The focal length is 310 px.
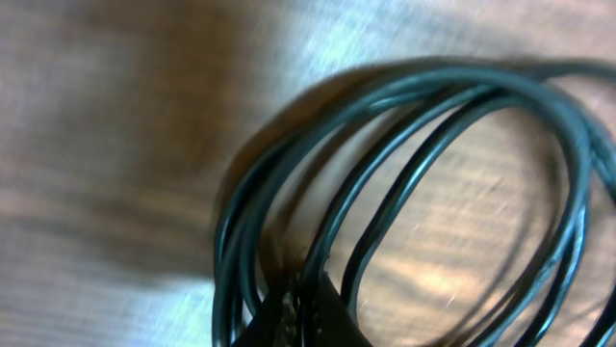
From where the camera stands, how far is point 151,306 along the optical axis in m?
0.09

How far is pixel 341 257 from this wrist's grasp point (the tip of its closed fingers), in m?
0.01

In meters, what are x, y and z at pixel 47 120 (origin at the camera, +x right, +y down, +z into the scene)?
(-0.059, -0.012, 0.069)

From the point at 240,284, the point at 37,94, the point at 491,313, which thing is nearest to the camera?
the point at 37,94

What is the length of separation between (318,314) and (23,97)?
7.9 centimetres

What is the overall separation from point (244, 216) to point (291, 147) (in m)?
0.02

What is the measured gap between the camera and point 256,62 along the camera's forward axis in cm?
7.4

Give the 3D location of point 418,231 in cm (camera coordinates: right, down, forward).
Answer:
(3.5, 1.8, 10.0)

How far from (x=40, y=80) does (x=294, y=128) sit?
56 mm

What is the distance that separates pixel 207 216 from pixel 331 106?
44mm

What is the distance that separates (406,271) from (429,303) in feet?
0.06

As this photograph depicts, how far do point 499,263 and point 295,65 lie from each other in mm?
100

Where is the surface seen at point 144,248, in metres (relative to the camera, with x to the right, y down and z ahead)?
(-0.044, 0.020, 0.083)

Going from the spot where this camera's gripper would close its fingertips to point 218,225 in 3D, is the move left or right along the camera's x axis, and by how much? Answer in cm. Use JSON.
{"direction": "left", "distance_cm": 2.3}

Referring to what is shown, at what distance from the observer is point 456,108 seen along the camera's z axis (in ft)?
0.29

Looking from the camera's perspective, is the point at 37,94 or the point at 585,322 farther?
the point at 585,322

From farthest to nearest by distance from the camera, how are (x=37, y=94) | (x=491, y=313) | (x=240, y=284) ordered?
1. (x=491, y=313)
2. (x=240, y=284)
3. (x=37, y=94)

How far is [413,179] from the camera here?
8.9 cm

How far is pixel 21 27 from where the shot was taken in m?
0.06

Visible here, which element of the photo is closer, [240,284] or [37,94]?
[37,94]

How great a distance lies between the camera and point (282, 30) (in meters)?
0.07

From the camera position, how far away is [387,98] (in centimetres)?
8.0

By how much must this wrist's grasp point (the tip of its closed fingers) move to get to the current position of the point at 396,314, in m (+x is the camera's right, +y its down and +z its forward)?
(0.032, 0.016, 0.015)

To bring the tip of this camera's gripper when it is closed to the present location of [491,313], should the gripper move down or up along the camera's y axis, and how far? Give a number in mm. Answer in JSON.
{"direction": "down", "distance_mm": 21}

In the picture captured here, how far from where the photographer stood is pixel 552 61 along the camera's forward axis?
0.09 meters

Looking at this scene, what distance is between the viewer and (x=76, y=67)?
0.07 metres

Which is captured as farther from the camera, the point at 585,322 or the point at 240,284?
the point at 585,322
